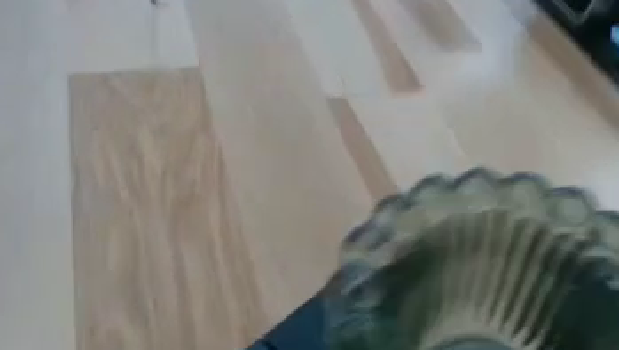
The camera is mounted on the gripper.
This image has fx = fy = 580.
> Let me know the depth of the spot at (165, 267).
Roughly 17.3 centimeters.
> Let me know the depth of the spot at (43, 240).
Roughly 17.7 centimeters.
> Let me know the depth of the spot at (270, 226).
Roughly 18.7 centimeters.
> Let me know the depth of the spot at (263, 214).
Roughly 19.0 centimeters.
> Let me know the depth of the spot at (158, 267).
Roughly 17.3 centimeters.
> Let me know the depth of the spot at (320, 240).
Roughly 18.4 centimeters.
